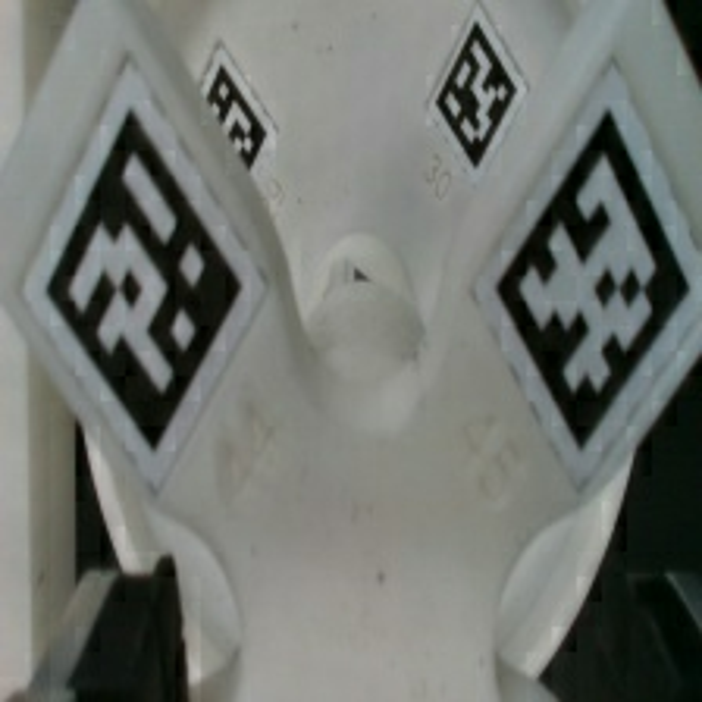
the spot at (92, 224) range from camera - 7.1cm
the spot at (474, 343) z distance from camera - 7.3cm
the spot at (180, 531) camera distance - 19.5cm
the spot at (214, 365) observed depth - 7.4cm
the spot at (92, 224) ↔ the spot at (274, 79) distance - 10.8cm
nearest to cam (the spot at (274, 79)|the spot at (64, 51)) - the spot at (64, 51)
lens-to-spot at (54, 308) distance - 7.3cm
